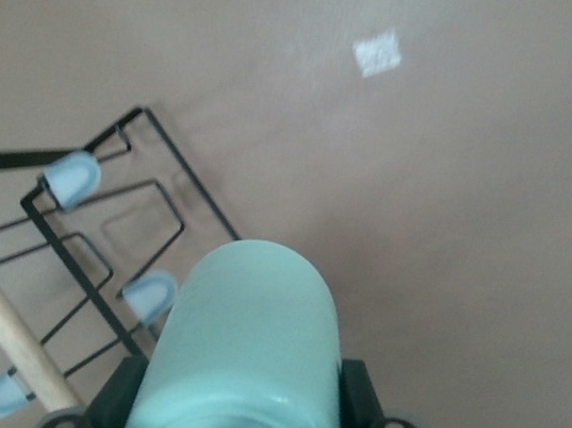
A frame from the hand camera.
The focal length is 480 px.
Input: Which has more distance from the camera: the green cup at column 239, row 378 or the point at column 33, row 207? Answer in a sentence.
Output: The point at column 33, row 207 is deeper.
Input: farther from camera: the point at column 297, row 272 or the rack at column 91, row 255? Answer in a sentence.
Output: The rack at column 91, row 255 lies farther out.
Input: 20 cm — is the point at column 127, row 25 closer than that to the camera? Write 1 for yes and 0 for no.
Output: 0
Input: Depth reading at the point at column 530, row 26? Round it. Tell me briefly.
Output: Approximately 32 cm.
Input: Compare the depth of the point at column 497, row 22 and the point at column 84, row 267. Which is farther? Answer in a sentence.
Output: I think the point at column 84, row 267.
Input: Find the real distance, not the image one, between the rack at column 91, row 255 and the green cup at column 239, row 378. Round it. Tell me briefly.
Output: Around 31 cm, point to point.
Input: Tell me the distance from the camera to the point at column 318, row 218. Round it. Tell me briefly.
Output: Depth: 36 cm.
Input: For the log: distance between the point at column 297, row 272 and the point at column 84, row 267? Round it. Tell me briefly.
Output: About 27 cm apart.
